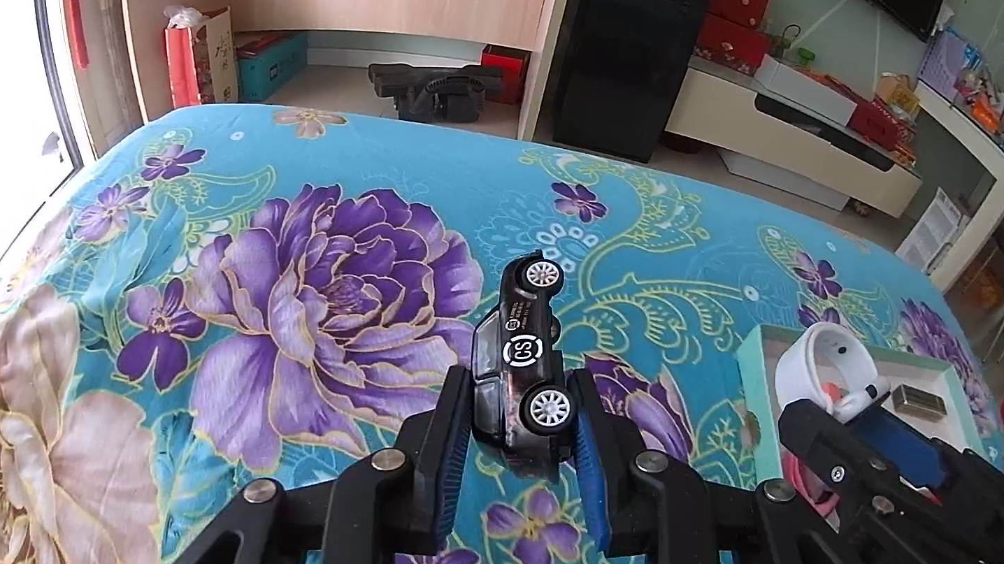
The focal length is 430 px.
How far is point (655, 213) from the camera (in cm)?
34.6
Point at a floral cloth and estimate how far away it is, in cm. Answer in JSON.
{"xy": [283, 305], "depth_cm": 22.7}
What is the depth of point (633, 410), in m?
0.227
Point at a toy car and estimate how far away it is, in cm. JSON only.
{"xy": [522, 381], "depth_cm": 10.6}
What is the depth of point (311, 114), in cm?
37.2
